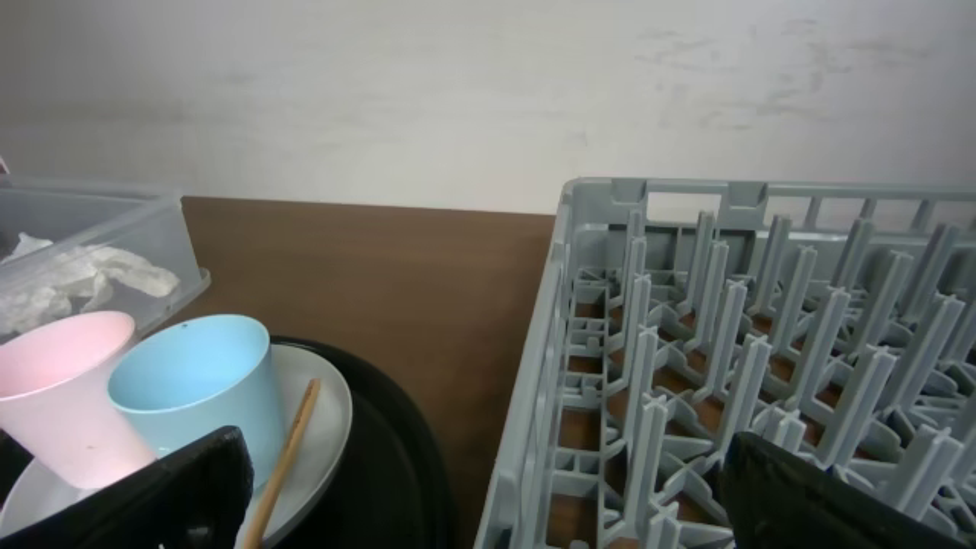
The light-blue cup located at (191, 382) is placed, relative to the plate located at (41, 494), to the right in this shot.
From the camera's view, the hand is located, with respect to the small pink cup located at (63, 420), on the right.
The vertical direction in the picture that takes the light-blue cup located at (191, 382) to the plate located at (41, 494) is down.
